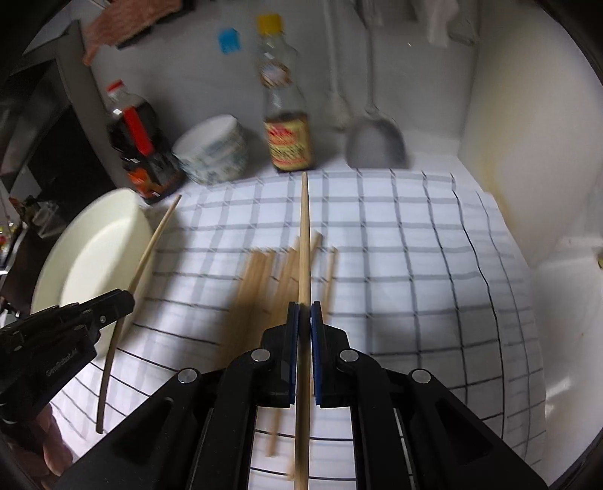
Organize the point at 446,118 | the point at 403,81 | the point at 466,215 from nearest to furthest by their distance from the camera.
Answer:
the point at 466,215, the point at 403,81, the point at 446,118

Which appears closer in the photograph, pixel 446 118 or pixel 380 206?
pixel 380 206

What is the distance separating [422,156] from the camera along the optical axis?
0.369 metres

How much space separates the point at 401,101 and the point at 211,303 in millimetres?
427

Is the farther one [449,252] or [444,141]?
[444,141]

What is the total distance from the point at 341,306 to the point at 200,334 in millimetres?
149

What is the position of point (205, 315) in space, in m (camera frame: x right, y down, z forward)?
(-0.105, 0.063, 0.230)

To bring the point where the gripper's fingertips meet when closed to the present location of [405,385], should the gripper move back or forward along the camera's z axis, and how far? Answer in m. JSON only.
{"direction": "back", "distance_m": 0.066}

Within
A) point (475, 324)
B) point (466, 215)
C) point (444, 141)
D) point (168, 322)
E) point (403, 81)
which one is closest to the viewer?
point (475, 324)

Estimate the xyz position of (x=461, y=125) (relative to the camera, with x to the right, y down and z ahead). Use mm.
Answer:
(303, -252, 313)

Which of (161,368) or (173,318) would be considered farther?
(173,318)

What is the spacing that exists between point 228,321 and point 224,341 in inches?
0.87

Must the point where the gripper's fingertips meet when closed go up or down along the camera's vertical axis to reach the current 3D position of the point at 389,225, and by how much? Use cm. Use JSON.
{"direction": "up", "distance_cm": 7.6}

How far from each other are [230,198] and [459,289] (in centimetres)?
32.1

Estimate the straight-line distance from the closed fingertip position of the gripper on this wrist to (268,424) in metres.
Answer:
0.114

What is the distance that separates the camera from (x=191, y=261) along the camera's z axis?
0.911ft

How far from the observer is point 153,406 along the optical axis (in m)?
0.046

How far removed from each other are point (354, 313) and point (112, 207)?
43.7 cm

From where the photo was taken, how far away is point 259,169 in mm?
384

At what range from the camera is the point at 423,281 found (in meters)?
0.219

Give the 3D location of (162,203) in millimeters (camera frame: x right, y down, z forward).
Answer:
(-257, -98, 363)

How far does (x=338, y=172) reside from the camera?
306mm

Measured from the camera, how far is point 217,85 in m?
0.303

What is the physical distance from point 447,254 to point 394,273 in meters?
0.075

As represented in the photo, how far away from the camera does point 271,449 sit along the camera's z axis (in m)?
0.144

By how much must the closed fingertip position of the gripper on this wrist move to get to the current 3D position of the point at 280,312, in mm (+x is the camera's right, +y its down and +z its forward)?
(-23, 17, 91)

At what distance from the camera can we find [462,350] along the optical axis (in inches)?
6.64
